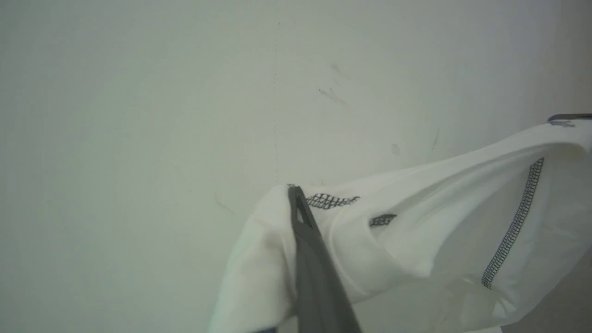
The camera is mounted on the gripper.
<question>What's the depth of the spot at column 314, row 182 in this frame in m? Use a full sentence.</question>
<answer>The estimated depth of the spot at column 314, row 182 from the camera is 0.239m.</answer>
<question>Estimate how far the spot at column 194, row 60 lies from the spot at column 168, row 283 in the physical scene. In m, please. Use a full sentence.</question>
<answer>The direct distance between the spot at column 168, row 283 and the spot at column 194, row 60 works out to 0.214m.</answer>
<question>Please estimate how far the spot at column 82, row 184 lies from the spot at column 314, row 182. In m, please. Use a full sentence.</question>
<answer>The spot at column 314, row 182 lies at a distance from the spot at column 82, row 184 of about 0.204m.</answer>
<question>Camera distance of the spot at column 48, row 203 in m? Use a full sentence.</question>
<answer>The distance from the camera to the spot at column 48, row 203 is 0.174m.</answer>
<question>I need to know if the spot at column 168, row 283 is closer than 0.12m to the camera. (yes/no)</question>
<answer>no</answer>
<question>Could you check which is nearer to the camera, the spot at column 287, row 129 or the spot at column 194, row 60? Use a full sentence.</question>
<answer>Out of the spot at column 287, row 129 and the spot at column 194, row 60, closest to the camera is the spot at column 194, row 60.</answer>
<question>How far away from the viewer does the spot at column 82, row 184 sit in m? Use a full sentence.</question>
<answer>The distance from the camera to the spot at column 82, row 184 is 0.178m.</answer>
